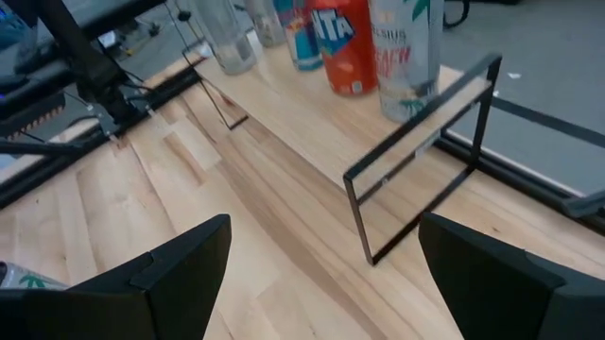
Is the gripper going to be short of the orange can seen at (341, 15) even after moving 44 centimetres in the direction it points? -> No
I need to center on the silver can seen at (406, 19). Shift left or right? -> The answer is right.
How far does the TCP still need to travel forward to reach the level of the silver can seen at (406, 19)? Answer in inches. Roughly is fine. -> Roughly 6 inches.
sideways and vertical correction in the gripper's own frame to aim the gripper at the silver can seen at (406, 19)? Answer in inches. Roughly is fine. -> It's 3 inches right and 3 inches up.
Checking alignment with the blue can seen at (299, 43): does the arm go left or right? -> Hmm, left.
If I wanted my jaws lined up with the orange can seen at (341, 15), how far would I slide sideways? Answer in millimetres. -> 28 millimetres right, approximately.
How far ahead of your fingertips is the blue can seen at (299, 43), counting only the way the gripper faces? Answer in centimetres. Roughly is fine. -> 32 centimetres forward.
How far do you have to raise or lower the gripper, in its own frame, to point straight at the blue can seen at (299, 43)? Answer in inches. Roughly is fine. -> Move 3 inches up.
